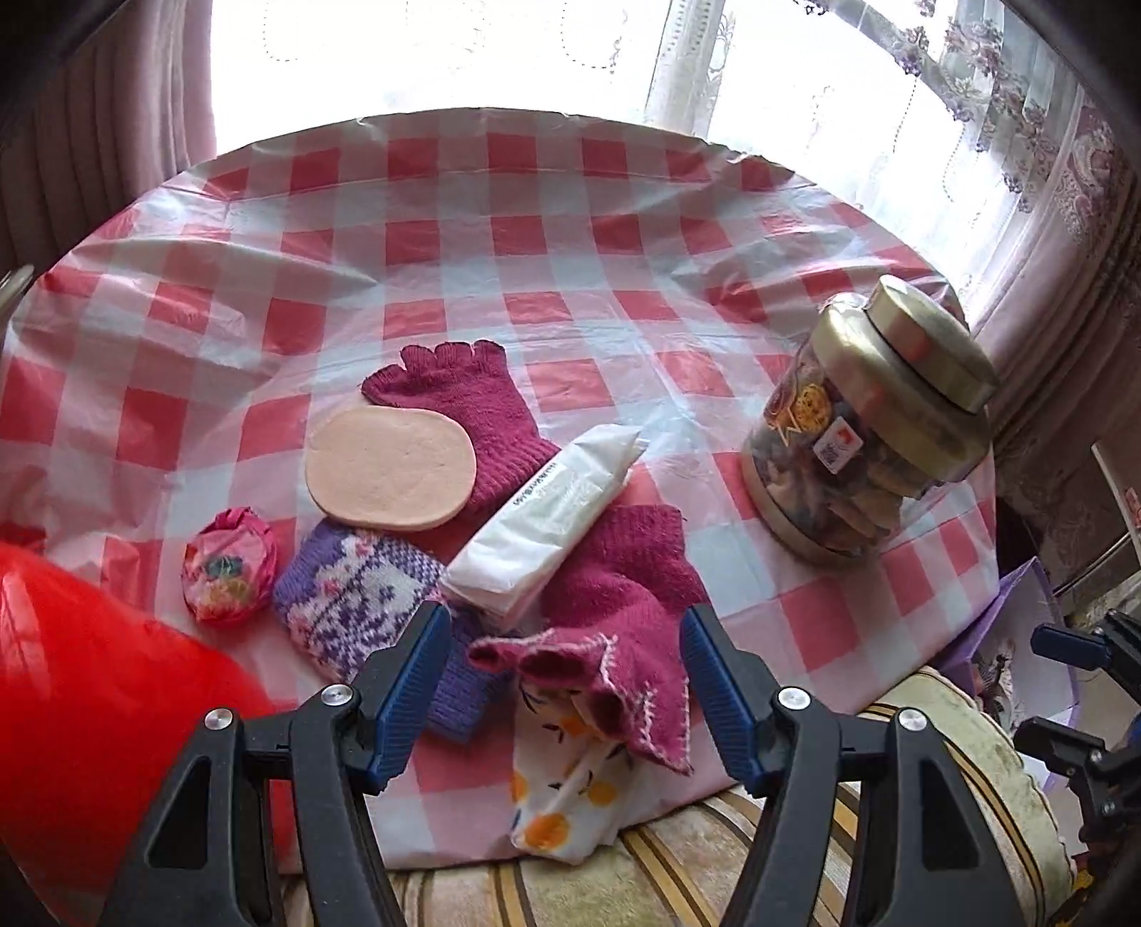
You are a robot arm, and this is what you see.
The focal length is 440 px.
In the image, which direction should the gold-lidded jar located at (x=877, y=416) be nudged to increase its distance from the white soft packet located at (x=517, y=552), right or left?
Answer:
Right
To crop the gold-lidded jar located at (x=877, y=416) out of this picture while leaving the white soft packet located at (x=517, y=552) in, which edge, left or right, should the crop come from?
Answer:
Right
